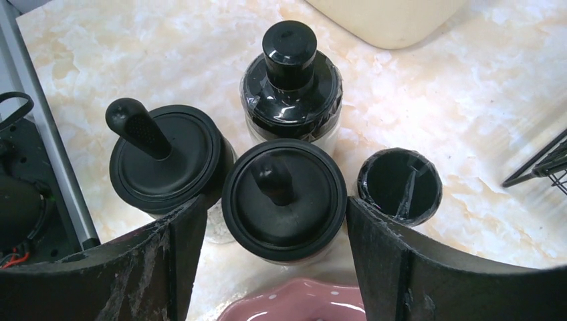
The black knobbed lid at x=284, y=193 and the black cap at x=290, y=39 differ in distance from the gripper's fingertips, and the farther object is the black cap.
the on-screen vertical direction for getting the black-lidded jar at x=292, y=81 to the black knobbed lid is down
